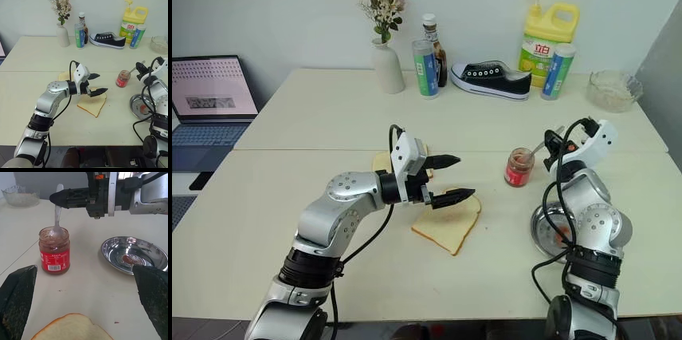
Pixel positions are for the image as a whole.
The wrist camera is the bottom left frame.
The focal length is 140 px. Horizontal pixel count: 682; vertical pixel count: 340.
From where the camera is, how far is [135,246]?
1.139ft

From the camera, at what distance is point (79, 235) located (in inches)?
15.90

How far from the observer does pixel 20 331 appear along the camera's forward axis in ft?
0.221

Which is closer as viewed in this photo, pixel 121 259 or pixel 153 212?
pixel 153 212

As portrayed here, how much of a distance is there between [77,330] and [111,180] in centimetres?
21.3

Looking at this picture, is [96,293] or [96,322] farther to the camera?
[96,293]

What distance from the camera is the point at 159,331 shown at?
0.074m

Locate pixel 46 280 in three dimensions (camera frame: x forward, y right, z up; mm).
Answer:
(258, -71, -47)

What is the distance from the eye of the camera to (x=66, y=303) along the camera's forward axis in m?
0.222

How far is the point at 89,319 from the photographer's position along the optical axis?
187 mm

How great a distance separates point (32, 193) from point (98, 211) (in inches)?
18.66

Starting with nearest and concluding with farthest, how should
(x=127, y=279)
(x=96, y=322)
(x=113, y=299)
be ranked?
(x=96, y=322), (x=113, y=299), (x=127, y=279)

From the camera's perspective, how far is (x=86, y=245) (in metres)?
0.365

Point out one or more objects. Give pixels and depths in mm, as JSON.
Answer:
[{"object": "jam", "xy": [54, 250], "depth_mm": 238}, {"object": "steel dish", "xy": [135, 253], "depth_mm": 336}, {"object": "spoon", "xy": [56, 214], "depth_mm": 241}]

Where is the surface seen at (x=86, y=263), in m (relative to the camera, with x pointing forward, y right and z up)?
(0.304, 0.005, -0.018)

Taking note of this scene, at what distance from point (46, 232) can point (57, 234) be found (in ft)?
0.064

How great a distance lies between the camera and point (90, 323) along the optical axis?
0.183 metres
